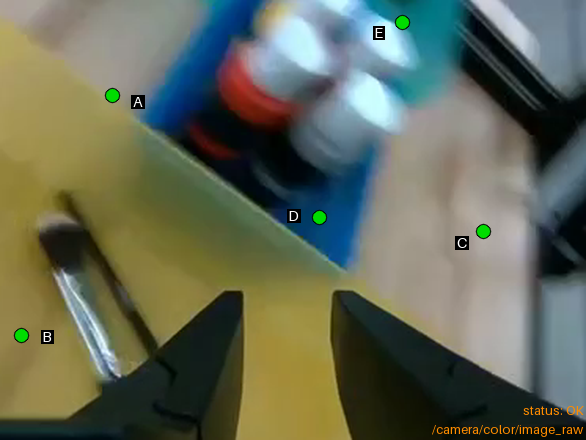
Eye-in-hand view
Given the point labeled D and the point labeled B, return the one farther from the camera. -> The point labeled D
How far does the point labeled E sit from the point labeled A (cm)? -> 27.0 centimeters
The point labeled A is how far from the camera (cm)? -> 25.8 centimeters
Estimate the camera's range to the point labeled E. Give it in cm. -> 43.0 centimeters
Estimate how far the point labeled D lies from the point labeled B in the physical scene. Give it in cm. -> 14.2 centimeters
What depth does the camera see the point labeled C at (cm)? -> 43.0 centimeters
